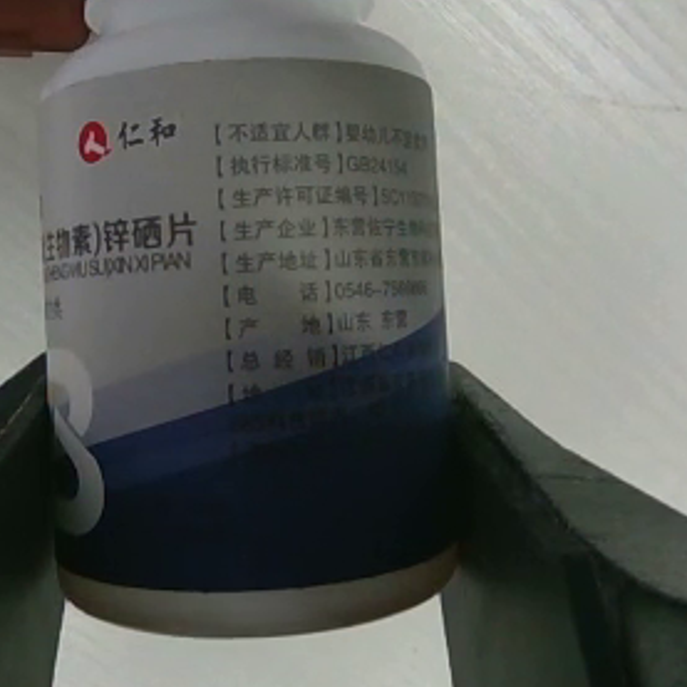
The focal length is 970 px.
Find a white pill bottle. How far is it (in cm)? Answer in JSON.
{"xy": [246, 341], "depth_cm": 9.9}
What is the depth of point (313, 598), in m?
0.099
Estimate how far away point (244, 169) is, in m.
0.100
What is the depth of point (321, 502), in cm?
9.9
